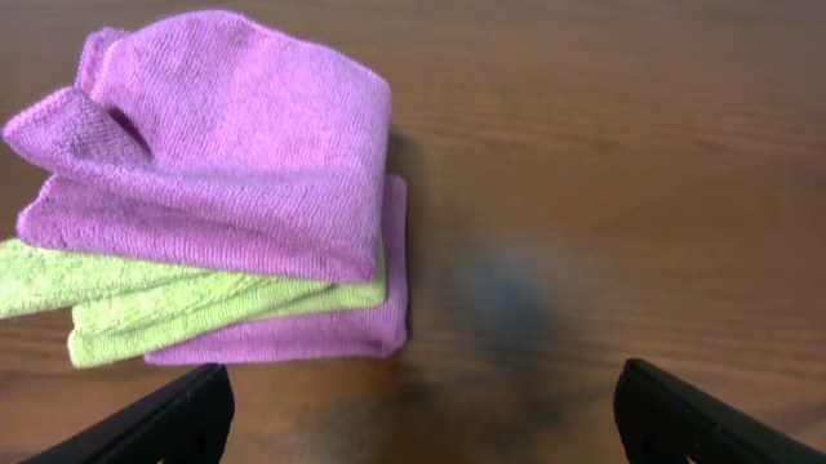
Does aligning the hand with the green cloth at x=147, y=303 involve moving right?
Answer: nope
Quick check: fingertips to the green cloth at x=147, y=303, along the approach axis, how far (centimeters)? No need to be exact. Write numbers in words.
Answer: nine centimetres
